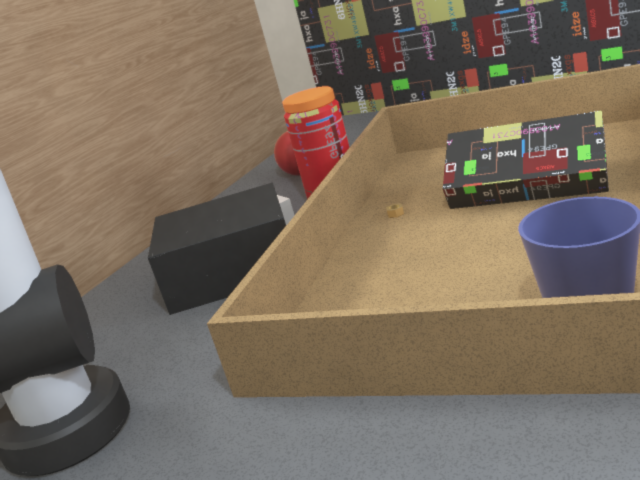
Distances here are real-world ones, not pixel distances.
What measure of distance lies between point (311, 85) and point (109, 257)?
3.94m

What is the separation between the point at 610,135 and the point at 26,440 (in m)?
0.78

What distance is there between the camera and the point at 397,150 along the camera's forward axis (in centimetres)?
112.7

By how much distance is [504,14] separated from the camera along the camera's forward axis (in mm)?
1257

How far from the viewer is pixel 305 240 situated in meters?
0.79

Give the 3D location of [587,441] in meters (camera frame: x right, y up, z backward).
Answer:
(0.175, -0.132, -0.484)

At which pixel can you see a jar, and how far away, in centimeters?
[315, 134], 95.3 centimeters

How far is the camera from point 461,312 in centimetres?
52.9

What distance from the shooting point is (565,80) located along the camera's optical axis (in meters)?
1.00

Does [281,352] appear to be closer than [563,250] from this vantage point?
No

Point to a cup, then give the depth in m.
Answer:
[587, 260], 0.542 m

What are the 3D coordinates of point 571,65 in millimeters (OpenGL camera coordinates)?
(423, 294, -1246)

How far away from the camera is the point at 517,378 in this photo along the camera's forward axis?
0.54 m

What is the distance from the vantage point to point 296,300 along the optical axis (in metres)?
0.75

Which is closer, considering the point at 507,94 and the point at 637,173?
the point at 637,173

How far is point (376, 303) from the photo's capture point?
0.72 meters

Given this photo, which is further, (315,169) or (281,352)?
(315,169)

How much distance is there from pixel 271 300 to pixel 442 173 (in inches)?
15.54

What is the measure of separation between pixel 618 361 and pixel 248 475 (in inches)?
10.76
